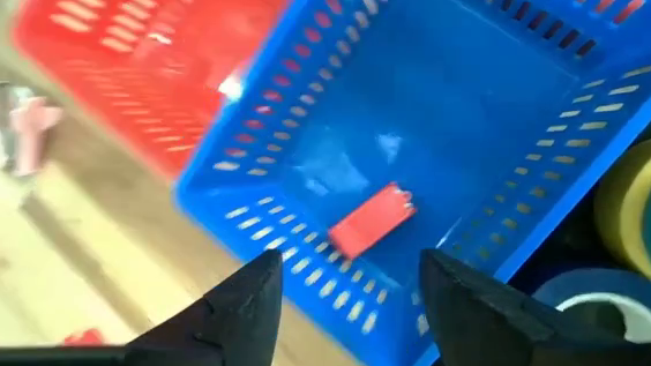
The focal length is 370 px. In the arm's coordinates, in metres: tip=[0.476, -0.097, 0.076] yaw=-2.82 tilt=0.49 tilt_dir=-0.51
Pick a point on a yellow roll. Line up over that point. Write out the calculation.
Yellow roll: pixel (645, 191)
Spot straight below the gripper: (394, 237)
Gap right in the image ≈ 0.089 m
Gap up in the image ≈ 0.022 m
Image right, in the arm's axes = (cos(yaw), sin(yaw)) = (cos(-2.82), sin(-2.82)) = (-0.949, -0.316)
Image up, in the arm's axes = (-sin(yaw), cos(yaw)) = (0.316, -0.949)
Move = gap right × image right + gap up × image up = 0.089 × (-0.949, -0.316) + 0.022 × (0.316, -0.949) = (-0.078, -0.049) m
Target = tip + move = (0.476, -0.097) + (-0.078, -0.049) = (0.398, -0.146) m
Distance to move = √((-0.078)² + (-0.049)²) = 0.092 m
Lined up before the move (within 0.02 m)? 0.092 ≥ 0.02, so no
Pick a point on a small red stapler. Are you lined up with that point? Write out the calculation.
Small red stapler: pixel (371, 219)
Spot straight below the gripper: (394, 237)
Gap right in the image ≈ -0.007 m
Gap up in the image ≈ 0.009 m
Image right, in the arm's axes = (cos(yaw), sin(yaw)) = (cos(-2.82), sin(-2.82)) = (-0.949, -0.316)
Image up, in the arm's axes = (-sin(yaw), cos(yaw)) = (0.316, -0.949)
Move = gap right × image right + gap up × image up = -0.007 × (-0.949, -0.316) + 0.009 × (0.316, -0.949) = (0.009, -0.006) m
Target = tip + move = (0.476, -0.097) + (0.009, -0.006) = (0.485, -0.103) m
Distance to move = √(0.009² + (-0.006)²) = 0.011 m
Lined up (within 0.02 m)? 0.011 < 0.02, so yes
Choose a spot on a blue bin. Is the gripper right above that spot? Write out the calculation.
Blue bin: pixel (499, 118)
Spot straight below the gripper: (394, 237)
Gap right in the image ≈ 0.044 m
Gap up in the image ≈ 0.053 m
Image right, in the arm's axes = (cos(yaw), sin(yaw)) = (cos(-2.82), sin(-2.82)) = (-0.949, -0.316)
Image up, in the arm's axes = (-sin(yaw), cos(yaw)) = (0.316, -0.949)
Move = gap right × image right + gap up × image up = 0.044 × (-0.949, -0.316) + 0.053 × (0.316, -0.949) = (-0.025, -0.064) m
Target = tip + move = (0.476, -0.097) + (-0.025, -0.064) = (0.451, -0.161) m
Distance to move = √((-0.025)² + (-0.064)²) = 0.069 m
Lined up (within 0.02 m)? 0.069 ≥ 0.02, so no
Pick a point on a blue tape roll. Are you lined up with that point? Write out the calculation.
Blue tape roll: pixel (597, 308)
Spot straight below the gripper: (394, 237)
Gap right in the image ≈ 0.079 m
Gap up in the image ≈ -0.024 m
Image right, in the arm's axes = (cos(yaw), sin(yaw)) = (cos(-2.82), sin(-2.82)) = (-0.949, -0.316)
Image up, in the arm's axes = (-sin(yaw), cos(yaw)) = (0.316, -0.949)
Move = gap right × image right + gap up × image up = 0.079 × (-0.949, -0.316) + (-0.024) × (0.316, -0.949) = (-0.083, -0.002) m
Target = tip + move = (0.476, -0.097) + (-0.083, -0.002) = (0.393, -0.099) m
Distance to move = √((-0.083)² + (-0.002)²) = 0.083 m
Lined up (within 0.02 m)? 0.083 ≥ 0.02, so no
